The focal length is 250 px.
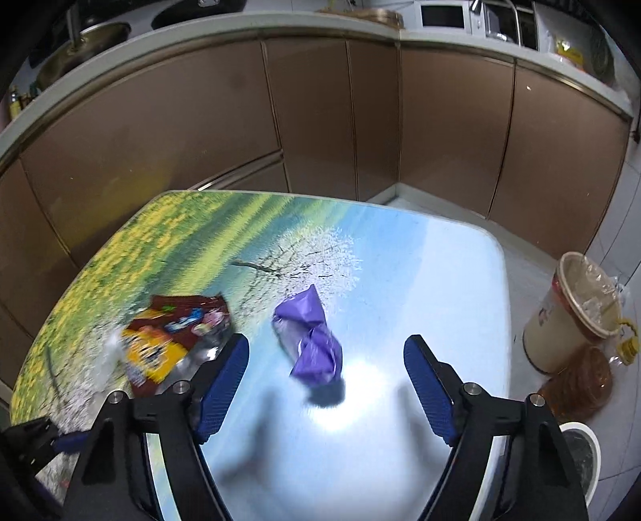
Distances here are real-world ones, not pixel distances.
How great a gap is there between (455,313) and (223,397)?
6.39 inches

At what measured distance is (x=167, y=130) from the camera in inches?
13.69

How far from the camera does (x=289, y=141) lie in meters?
0.57

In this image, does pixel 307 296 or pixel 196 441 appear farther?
pixel 307 296

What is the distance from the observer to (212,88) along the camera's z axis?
360mm

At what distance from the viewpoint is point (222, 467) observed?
10.8 cm

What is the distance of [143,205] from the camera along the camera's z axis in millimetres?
390

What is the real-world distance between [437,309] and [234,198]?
0.30m

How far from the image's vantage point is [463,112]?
2.063 ft

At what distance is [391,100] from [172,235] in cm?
88.1

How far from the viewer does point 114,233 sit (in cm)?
36.1

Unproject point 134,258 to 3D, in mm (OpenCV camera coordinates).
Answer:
(-265, -21, 267)

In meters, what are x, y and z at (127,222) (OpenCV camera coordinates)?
(-0.381, -0.098, 0.355)

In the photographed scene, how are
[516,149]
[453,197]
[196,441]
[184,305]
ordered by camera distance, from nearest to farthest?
[196,441] → [184,305] → [516,149] → [453,197]

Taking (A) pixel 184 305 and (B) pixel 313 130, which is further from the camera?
(B) pixel 313 130

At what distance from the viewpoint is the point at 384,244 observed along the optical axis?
22.6 cm

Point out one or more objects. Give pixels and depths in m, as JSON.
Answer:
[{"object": "purple wrapper", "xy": [310, 341], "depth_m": 0.132}]

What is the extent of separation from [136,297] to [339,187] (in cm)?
71.2
